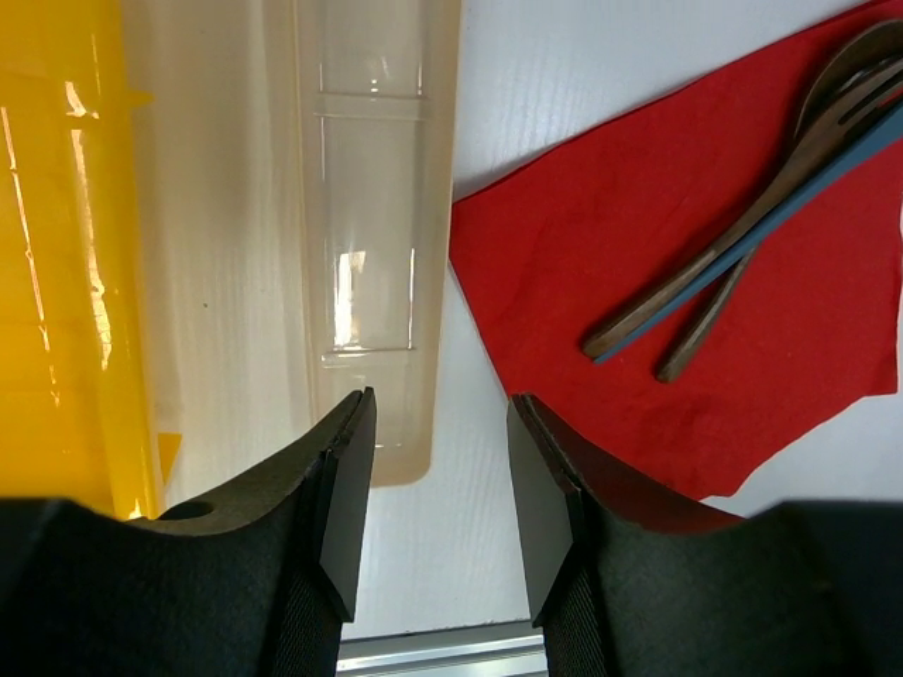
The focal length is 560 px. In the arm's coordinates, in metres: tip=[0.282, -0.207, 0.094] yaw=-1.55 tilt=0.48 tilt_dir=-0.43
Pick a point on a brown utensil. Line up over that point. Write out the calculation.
Brown utensil: pixel (879, 43)
Going straight down, the gripper lands at: (397, 300)
Offset right in the image ≈ 0.178 m
Offset up in the image ≈ 0.092 m
Image right, in the arm's axes = (cos(yaw), sin(yaw)) = (cos(-1.55), sin(-1.55)) = (0.021, -1.000)
Image up, in the arm's axes = (-sin(yaw), cos(yaw)) = (1.000, 0.021)
Move = offset right × image right + offset up × image up = 0.178 × (0.021, -1.000) + 0.092 × (1.000, 0.021) = (0.096, -0.176) m
Target = tip + move = (0.282, -0.207) + (0.096, -0.176) = (0.378, -0.383) m
Distance to move = √(0.096² + (-0.176)²) = 0.200 m
Lined up to begin with (within 0.02 m)? 0.200 ≥ 0.02, so no
